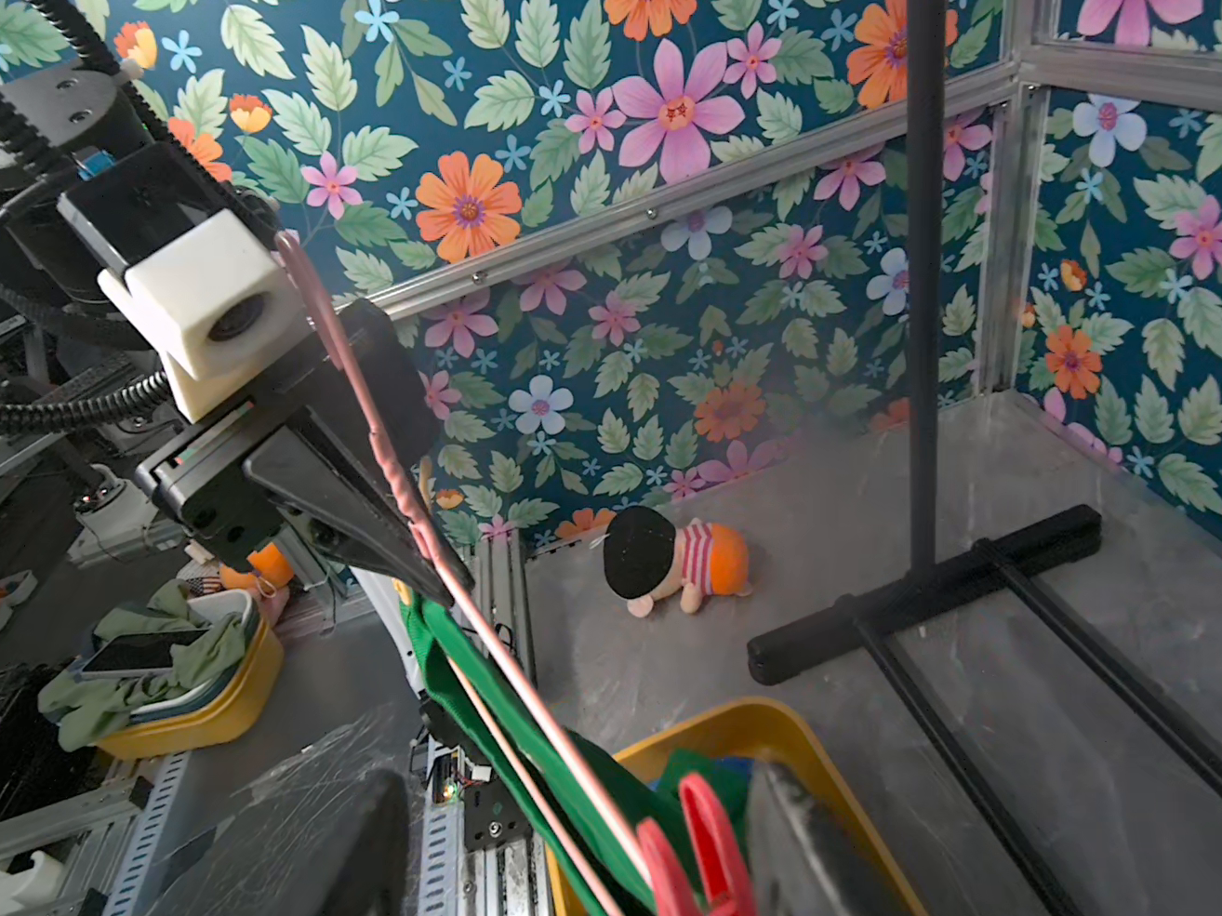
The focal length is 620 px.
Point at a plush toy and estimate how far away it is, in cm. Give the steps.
Position in the image: (664, 560)
Edge pixels: (604, 563), (747, 554)
Size in the image = √((747 - 604)² + (563 - 554)²) = 143 px
Actual size ≈ 16.9 cm
Depth = focal length × actual size / size in the image = 620 × 16.9 / 143 = 73.3 cm
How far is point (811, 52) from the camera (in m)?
0.673
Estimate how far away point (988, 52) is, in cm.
68.6
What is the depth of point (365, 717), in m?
0.789
